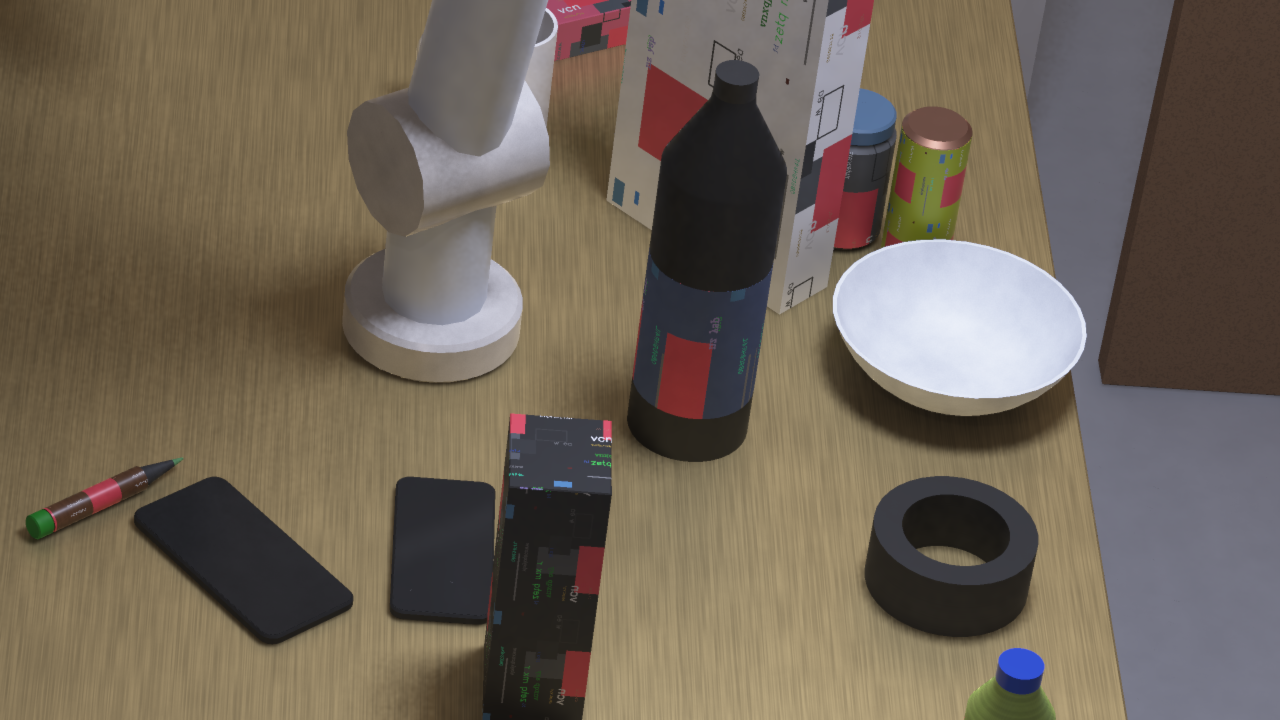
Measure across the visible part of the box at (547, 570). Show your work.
Real span: about 7.0 cm
Edge pixels: (493, 564), (600, 576)
Span in pixels = sqrt((600 - 493)^2 + (576 - 564)^2) = 108 px
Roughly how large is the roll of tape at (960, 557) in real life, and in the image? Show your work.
Real span: about 11.5 cm
Edge pixels: (870, 540), (1032, 572)
Span in pixels = sqrt((1032 - 870)^2 + (572 - 540)^2) = 165 px
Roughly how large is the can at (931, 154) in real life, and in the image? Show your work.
Real span: about 10.2 cm
Edge pixels: (917, 240), (940, 107)
Span in pixels = sqrt((940 - 917)^2 + (240 - 107)^2) = 135 px
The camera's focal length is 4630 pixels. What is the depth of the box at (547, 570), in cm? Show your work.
Distance from the camera = focal length * real span / span in pixels = 4630 * 7.0 / 108 = 300.1 cm
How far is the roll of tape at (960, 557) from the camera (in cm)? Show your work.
Distance from the camera = focal length * real span / span in pixels = 4630 * 11.5 / 165 = 322.7 cm
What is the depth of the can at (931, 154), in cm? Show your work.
Distance from the camera = focal length * real span / span in pixels = 4630 * 10.2 / 135 = 349.8 cm
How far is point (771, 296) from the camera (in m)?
3.46
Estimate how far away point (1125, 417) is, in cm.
485.1
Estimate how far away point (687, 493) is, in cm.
329.4
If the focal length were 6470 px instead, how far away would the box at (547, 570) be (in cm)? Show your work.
Distance from the camera = focal length * real span / span in pixels = 6470 * 7.0 / 108 = 419.4 cm
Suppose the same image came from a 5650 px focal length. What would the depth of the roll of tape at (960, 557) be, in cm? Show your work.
Distance from the camera = focal length * real span / span in pixels = 5650 * 11.5 / 165 = 393.8 cm
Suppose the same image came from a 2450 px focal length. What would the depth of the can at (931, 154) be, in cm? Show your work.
Distance from the camera = focal length * real span / span in pixels = 2450 * 10.2 / 135 = 185.1 cm
